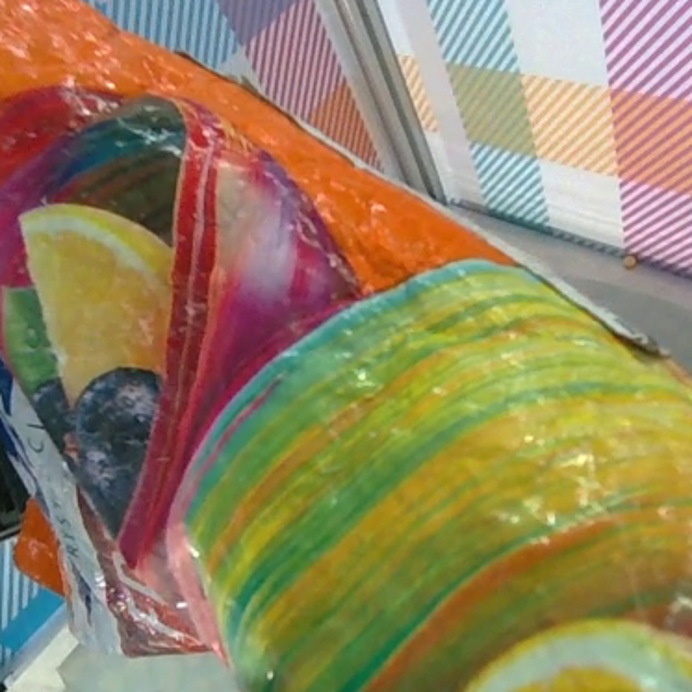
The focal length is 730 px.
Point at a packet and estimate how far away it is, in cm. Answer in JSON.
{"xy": [529, 603], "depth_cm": 4.8}
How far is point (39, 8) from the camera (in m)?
0.072
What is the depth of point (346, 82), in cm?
71.8
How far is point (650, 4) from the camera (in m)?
0.496
